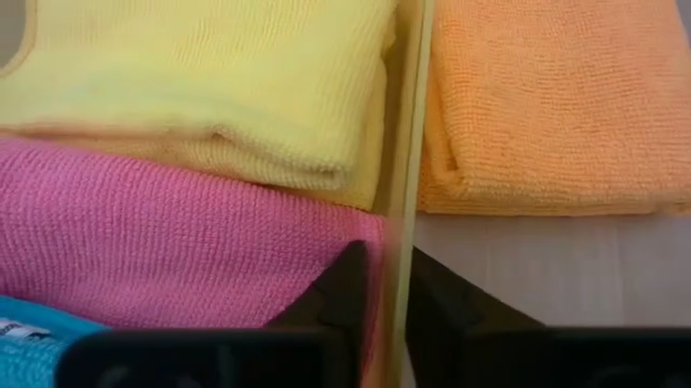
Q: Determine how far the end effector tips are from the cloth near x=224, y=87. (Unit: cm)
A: 7.3 centimeters
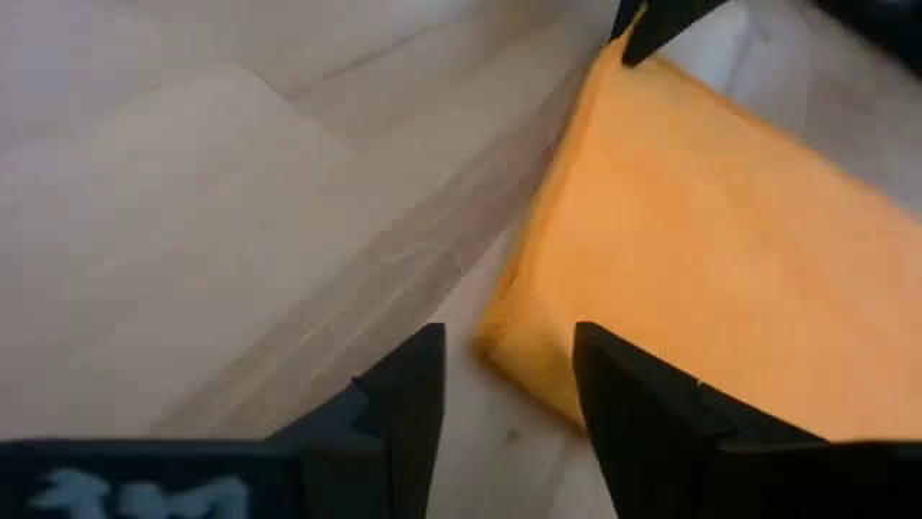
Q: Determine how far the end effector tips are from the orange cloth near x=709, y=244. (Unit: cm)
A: 10.0 centimeters
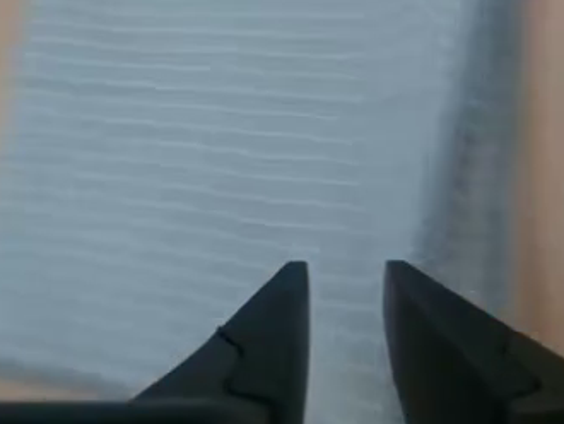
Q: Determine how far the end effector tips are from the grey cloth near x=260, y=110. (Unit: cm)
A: 9.4 centimeters
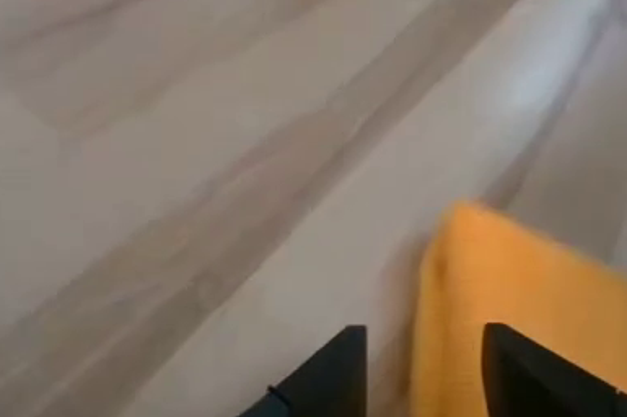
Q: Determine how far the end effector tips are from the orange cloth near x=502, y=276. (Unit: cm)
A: 5.7 centimeters
